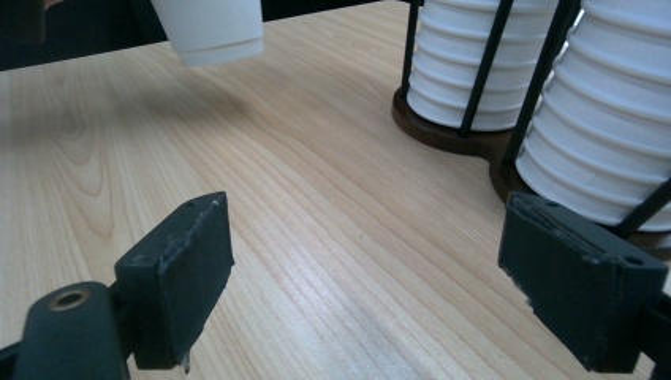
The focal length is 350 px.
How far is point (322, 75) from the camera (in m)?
0.334
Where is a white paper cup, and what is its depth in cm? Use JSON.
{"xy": [212, 27], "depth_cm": 22.8}
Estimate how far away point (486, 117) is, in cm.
22.4
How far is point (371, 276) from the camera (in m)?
0.161
